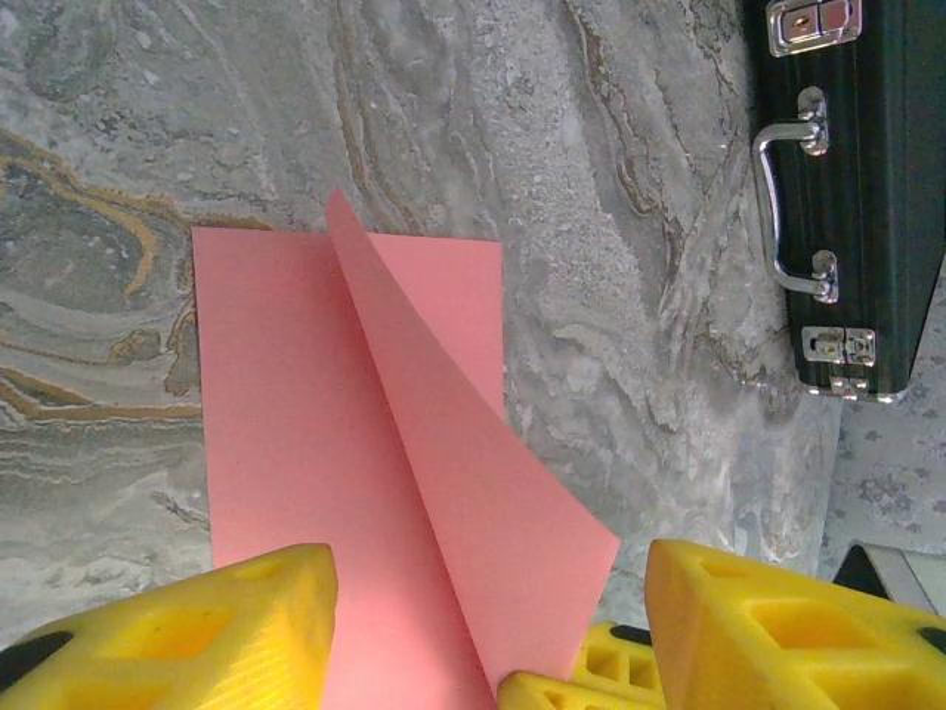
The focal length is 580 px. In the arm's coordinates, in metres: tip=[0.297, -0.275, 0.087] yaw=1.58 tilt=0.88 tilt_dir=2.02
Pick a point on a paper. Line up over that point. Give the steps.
Paper: at (356, 435)
Spot straight below the gripper: (273, 479)
Error right in the picture ≈ 0.023 m
Error up in the picture ≈ 0.008 m
Picture right, in the arm's axes = (cos(yaw), sin(yaw)) = (cos(1.58), sin(1.58)) = (-0.009, 1.000)
Picture up, in the arm's axes = (-sin(yaw), cos(yaw)) = (-1.000, -0.009)
Move = error right * picture right + error up * picture up = 0.023 * (-0.009, 1.000) + 0.008 * (-1.000, -0.009) = (-0.008, 0.023) m
New position = tip + move = (0.297, -0.275) + (-0.008, 0.023) = (0.289, -0.252) m
Length of the move = sqrt((-0.008)^2 + 0.023^2) = 0.024 m
Lined up before moving (within 0.02 m)? 0.024 >= 0.02, so no
